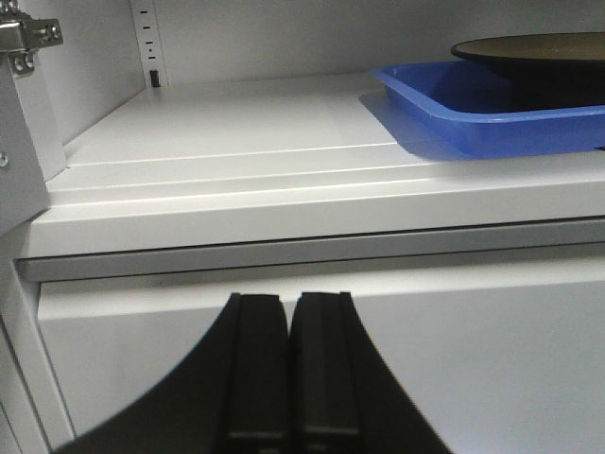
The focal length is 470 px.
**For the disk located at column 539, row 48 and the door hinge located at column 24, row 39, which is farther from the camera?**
The disk, by depth.

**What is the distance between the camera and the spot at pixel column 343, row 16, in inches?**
I'd estimate 25 in.

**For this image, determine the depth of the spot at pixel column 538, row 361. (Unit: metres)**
Somewhere near 0.31 m.

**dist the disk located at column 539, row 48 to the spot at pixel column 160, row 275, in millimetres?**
Straight line: 437 mm.

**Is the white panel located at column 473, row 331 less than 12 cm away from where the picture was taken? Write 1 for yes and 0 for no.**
0

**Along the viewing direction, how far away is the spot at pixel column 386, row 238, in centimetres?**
28 cm or so.

